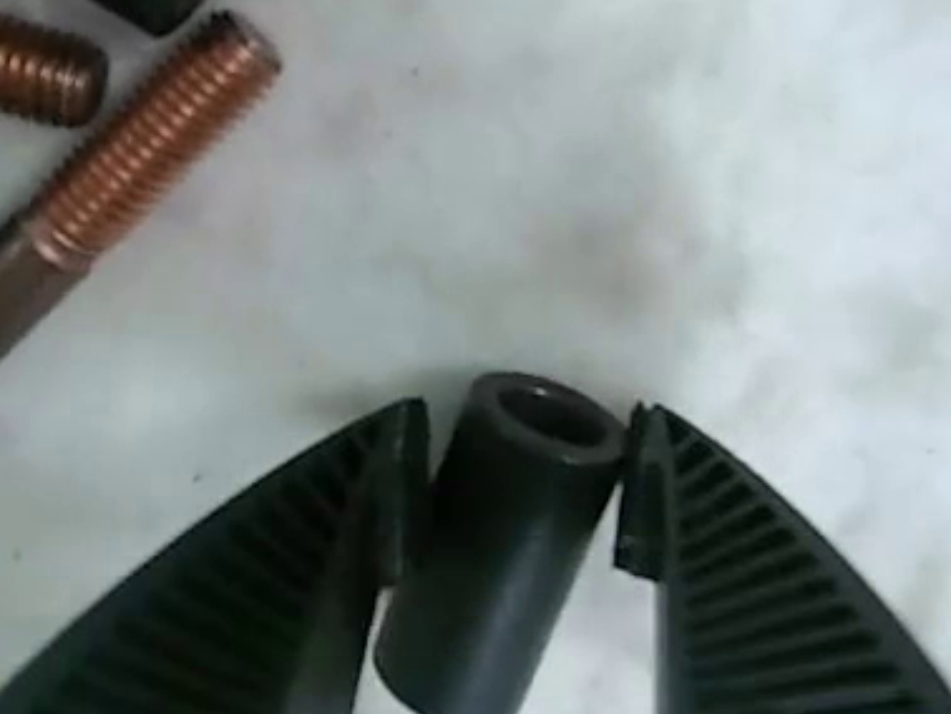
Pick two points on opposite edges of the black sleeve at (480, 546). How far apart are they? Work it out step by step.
True size ≈ 1.7 cm
Edge pixels: (428, 525), (573, 583)
Apparent size = √((573 − 428)² + (583 − 525)²) = 156 px
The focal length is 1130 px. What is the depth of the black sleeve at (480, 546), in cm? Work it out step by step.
Distance = focal length × true size ÷ apparent size = 1130 × 1.7 ÷ 156 = 12.3 cm
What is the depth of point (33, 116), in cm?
12.2
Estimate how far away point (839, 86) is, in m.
0.126
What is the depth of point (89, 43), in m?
0.121
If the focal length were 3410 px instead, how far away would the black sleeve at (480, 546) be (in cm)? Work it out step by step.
Distance = focal length × true size ÷ apparent size = 3410 × 1.7 ÷ 156 = 37.2 cm
